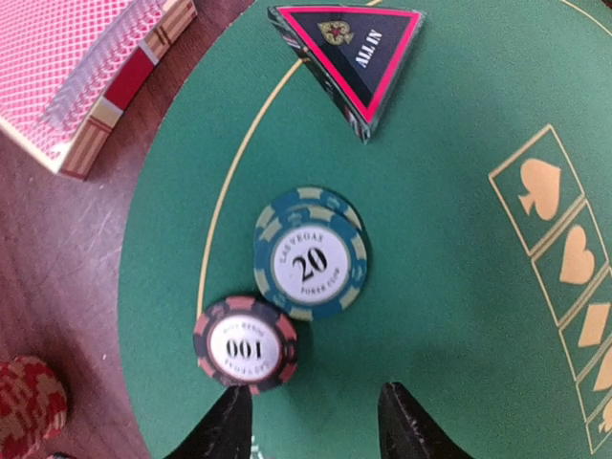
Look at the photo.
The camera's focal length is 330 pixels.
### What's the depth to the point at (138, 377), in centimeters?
The point at (138, 377) is at a depth of 11.3 cm.

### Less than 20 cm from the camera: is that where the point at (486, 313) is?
yep

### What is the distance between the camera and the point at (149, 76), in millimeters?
From the viewpoint of this photo, the point at (149, 76) is 118 mm away.

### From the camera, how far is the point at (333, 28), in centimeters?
The point at (333, 28) has a depth from the camera of 11.1 cm.

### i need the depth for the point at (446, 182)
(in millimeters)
The distance between the lens and the point at (446, 182) is 123 mm.

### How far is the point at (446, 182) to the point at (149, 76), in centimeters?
As the crow flies, the point at (446, 182) to the point at (149, 76) is 13.3 cm.

